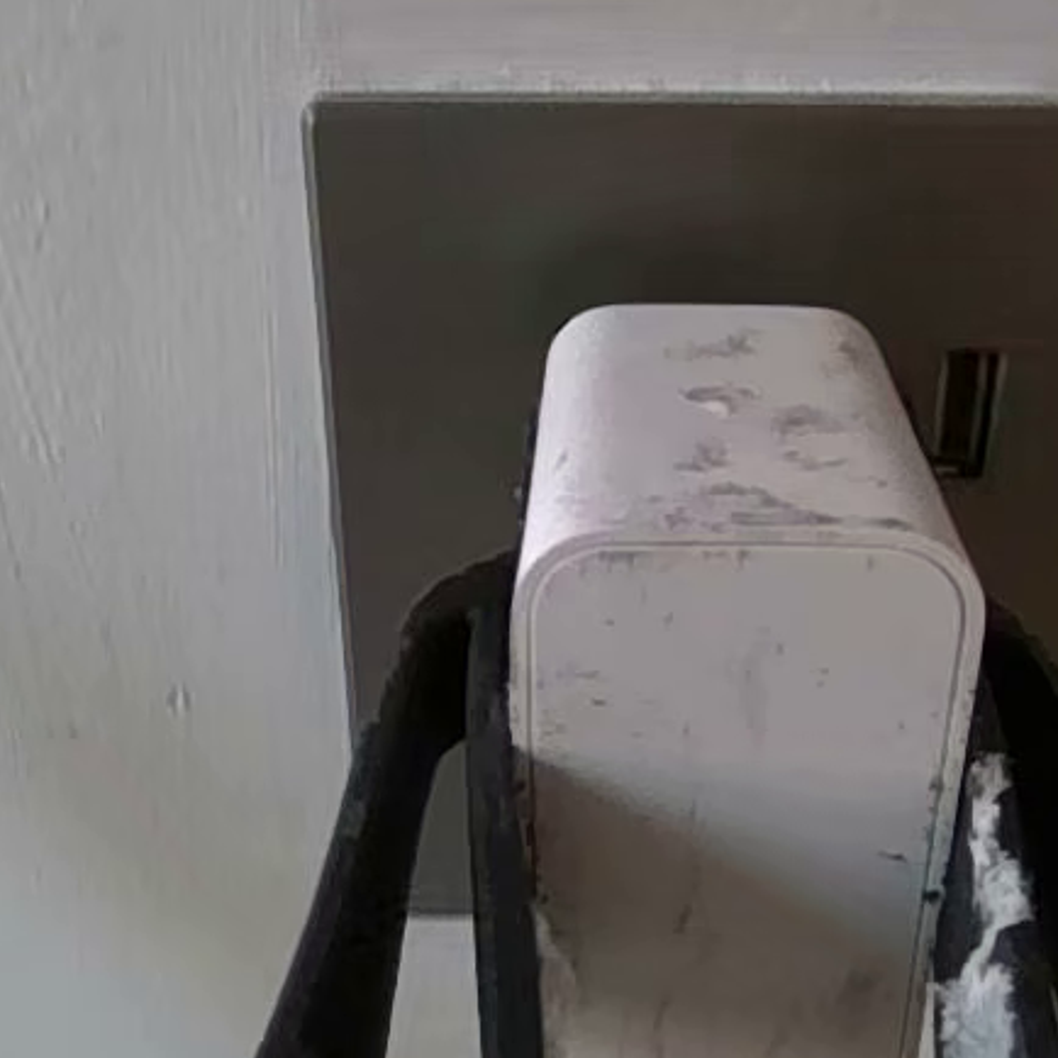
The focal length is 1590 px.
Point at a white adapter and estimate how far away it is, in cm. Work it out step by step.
Position in the image: (747, 769)
Endpoints: (520, 750), (961, 750)
Apparent size = 961 − 520 = 441 px
True size ≈ 2.7 cm
Depth = focal length × true size / apparent size = 1590 × 2.7 / 441 = 9.7 cm
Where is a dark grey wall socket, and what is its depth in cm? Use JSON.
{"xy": [808, 232], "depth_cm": 13.8}
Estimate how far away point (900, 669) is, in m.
0.094
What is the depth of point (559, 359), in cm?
11.8
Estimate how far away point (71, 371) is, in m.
0.152
